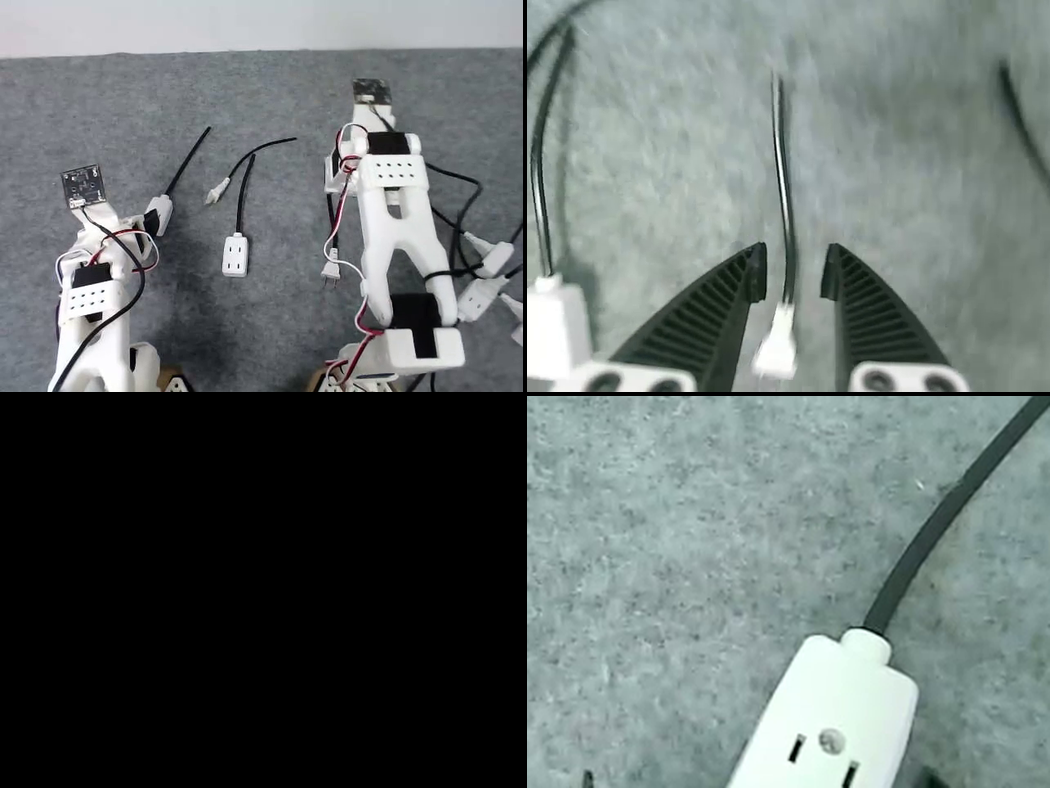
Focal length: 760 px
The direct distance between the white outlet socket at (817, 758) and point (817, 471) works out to 8.6 cm.
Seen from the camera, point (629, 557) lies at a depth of 18.9 cm.
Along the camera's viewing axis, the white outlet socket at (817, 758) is 15.4 cm out.
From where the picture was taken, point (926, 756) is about 18.2 cm away.
